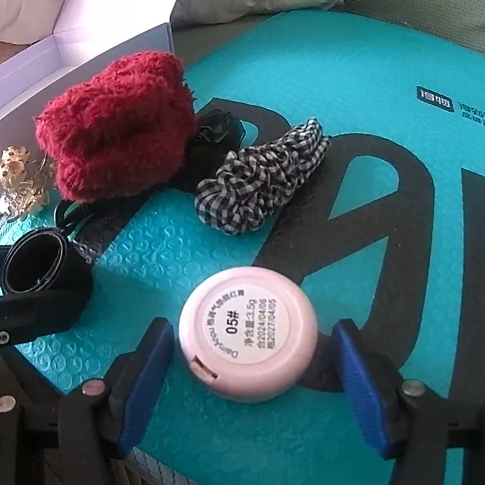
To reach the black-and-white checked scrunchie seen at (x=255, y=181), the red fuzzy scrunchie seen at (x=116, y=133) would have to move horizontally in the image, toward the right.
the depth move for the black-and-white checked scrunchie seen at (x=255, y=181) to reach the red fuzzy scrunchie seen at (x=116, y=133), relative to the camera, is closer
